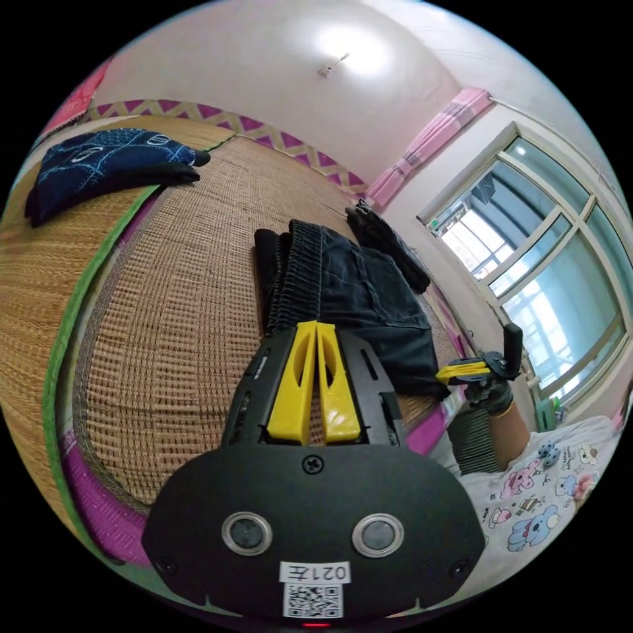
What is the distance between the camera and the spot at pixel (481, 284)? It's 110.6 cm away.
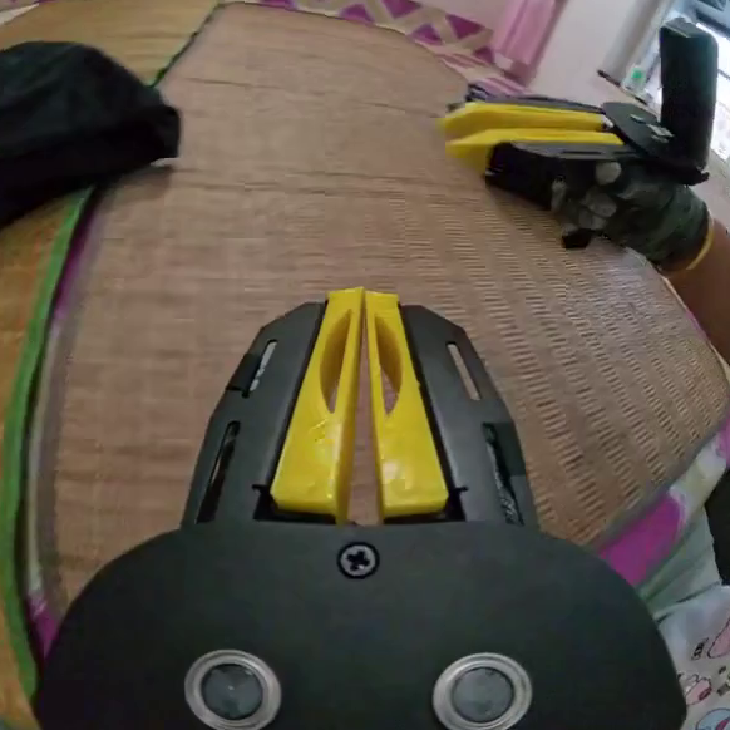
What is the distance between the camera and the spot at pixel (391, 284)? It's 33.0 cm away.
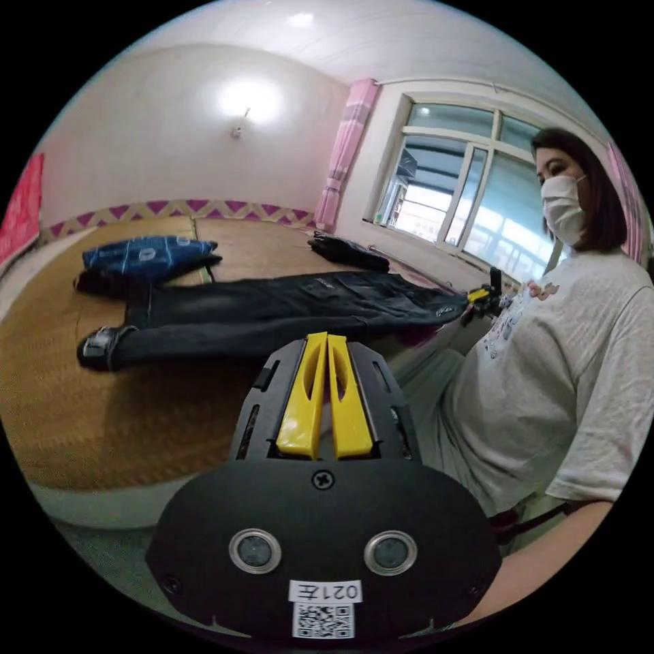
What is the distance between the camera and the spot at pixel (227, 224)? It's 132.7 cm away.
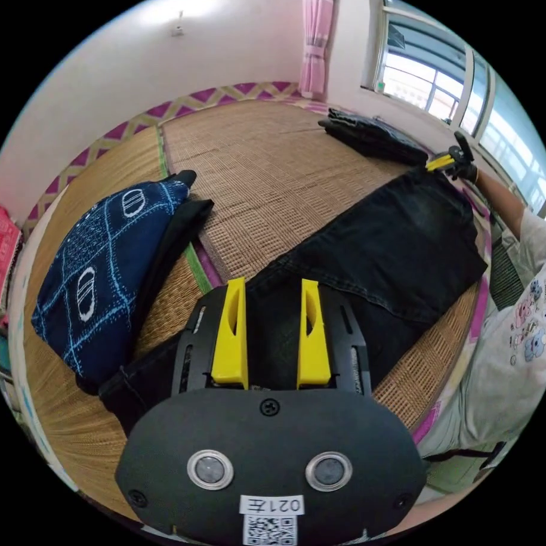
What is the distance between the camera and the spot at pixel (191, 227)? It's 29.0 cm away.
